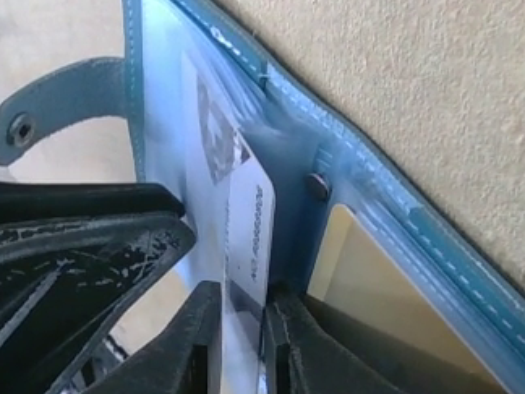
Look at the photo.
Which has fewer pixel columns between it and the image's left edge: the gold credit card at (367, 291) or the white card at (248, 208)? The white card.
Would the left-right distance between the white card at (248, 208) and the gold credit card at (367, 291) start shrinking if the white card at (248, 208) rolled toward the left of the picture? No.
